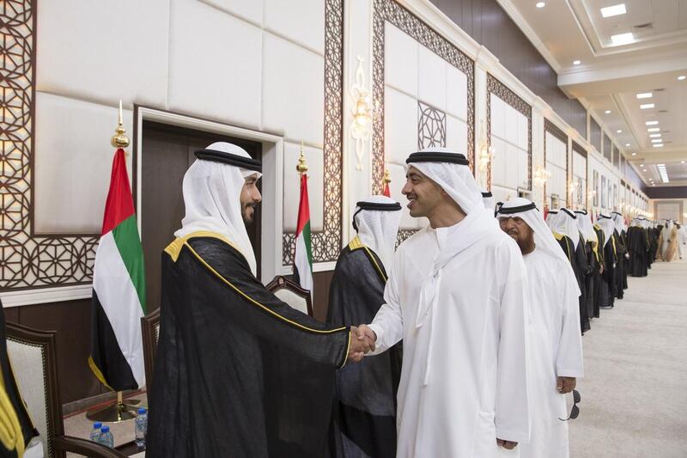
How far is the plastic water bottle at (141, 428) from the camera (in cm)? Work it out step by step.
Edge pixels: (141, 407), (141, 449)
Actual span ≈ 18.3 cm
Span in the image = 449 - 407 = 42 px
Focal length ≈ 490 px
Depth = focal length * actual span / span in the image = 490 * 18.3 / 42 = 213.5 cm
